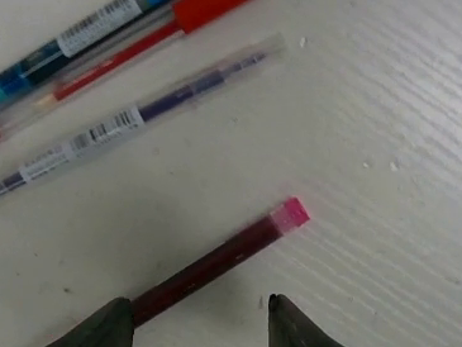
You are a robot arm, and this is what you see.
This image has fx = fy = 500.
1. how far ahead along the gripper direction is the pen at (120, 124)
5.8 cm.
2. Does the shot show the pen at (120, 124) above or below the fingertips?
Above.
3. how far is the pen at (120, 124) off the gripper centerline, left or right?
Left: 2.7 cm.
